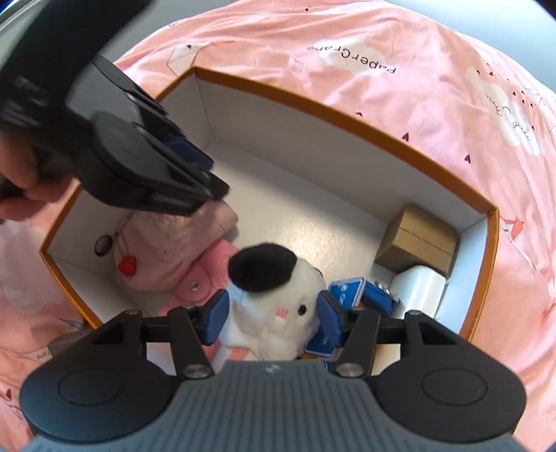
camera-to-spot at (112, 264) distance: 9 in
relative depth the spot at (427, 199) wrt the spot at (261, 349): 2 in
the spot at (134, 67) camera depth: 12 in
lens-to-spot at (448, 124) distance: 11 in
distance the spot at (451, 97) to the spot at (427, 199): 11 in
